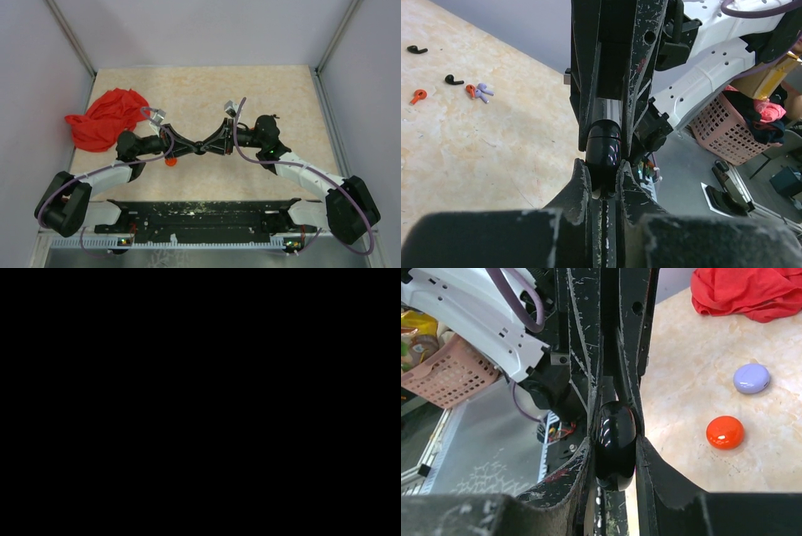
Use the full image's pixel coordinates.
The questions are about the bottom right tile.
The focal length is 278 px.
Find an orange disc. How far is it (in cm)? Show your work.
Position in the image: (724, 432)
Endpoints: (706, 433), (744, 433)
Size in pixels = 744 - 706 = 38 px
Physical size ≈ 4.8 cm
Distance from the camera = focal length · physical size / size in pixels = 278 · 4.8 / 38 = 35.1 cm
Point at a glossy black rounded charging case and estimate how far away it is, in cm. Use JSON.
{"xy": [615, 434], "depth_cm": 13.1}
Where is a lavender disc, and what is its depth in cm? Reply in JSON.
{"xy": [751, 378], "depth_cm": 39.5}
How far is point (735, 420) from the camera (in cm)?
36.8
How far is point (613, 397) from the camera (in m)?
0.170
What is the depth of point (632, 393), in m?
0.160
